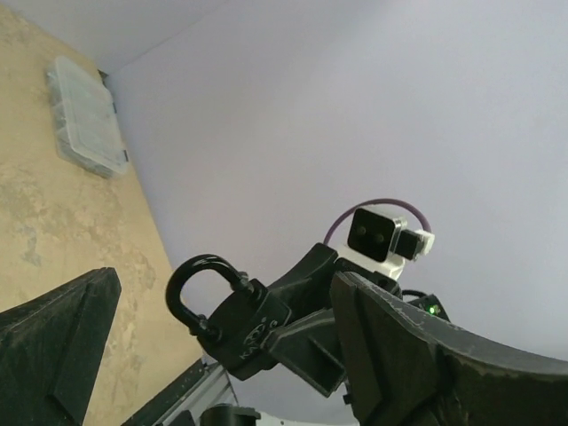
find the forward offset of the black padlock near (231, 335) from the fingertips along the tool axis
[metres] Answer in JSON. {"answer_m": 0.016}
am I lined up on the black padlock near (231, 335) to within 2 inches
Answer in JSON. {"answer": false}
